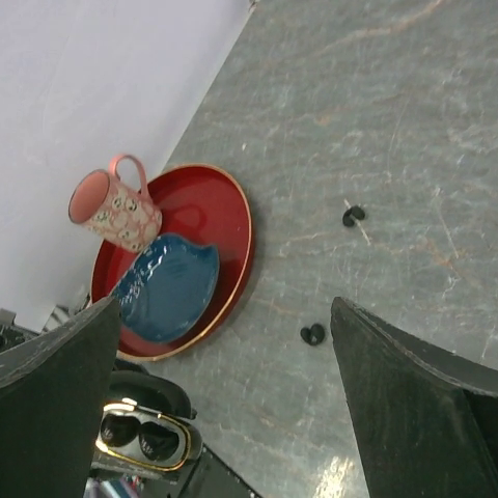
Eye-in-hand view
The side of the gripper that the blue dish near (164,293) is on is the left.
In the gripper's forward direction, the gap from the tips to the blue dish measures twenty-five centimetres.
